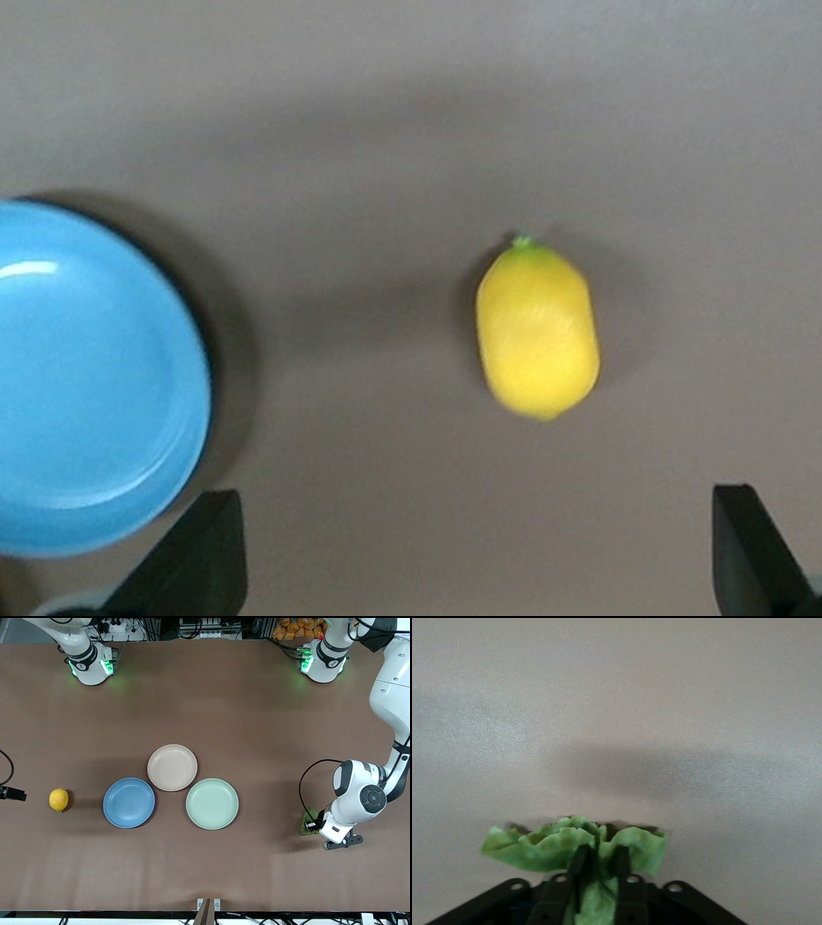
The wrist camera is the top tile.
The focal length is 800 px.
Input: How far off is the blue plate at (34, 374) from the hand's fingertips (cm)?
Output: 38.1 centimeters
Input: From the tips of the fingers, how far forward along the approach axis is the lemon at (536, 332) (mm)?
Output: 214 millimeters
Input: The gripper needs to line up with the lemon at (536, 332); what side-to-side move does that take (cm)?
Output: right 1.5 centimeters
